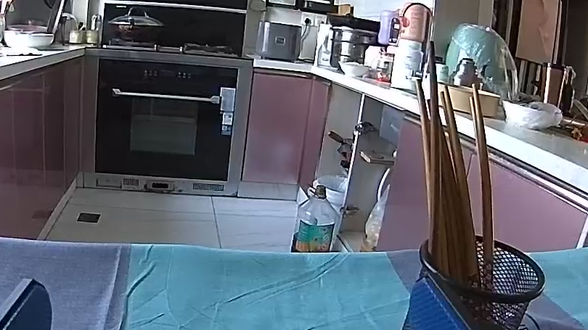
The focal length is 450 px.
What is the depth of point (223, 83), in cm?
233.9
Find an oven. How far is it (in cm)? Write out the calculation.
Position in the image: (170, 120)
Edges: (96, 116), (245, 128)
Span in the image = sqrt((245 - 96)^2 + (128 - 116)^2) = 149 px
Real span ≈ 81.0 cm
Depth = focal length * real span / span in the image = 450 * 81.0 / 149 = 244.6 cm
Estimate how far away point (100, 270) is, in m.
0.35
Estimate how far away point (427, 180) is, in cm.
27.5
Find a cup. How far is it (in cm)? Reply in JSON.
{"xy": [506, 302], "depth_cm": 20.1}
